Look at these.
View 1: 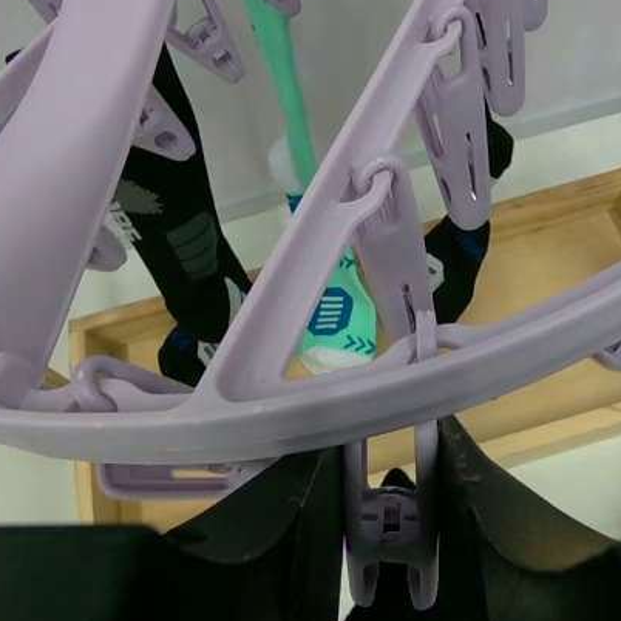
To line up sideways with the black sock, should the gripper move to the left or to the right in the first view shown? Left.
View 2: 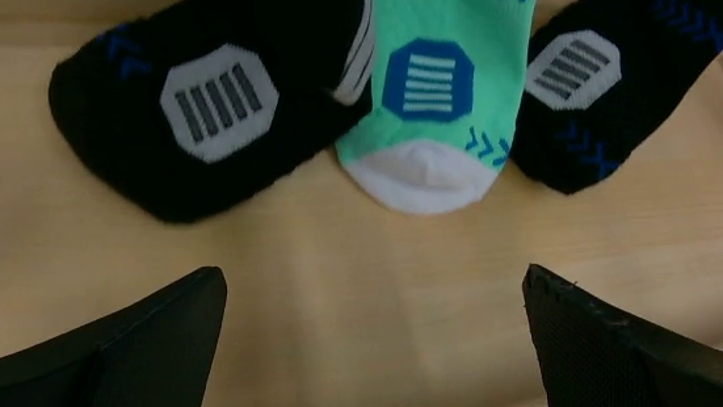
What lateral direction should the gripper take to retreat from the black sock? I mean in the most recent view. Left.
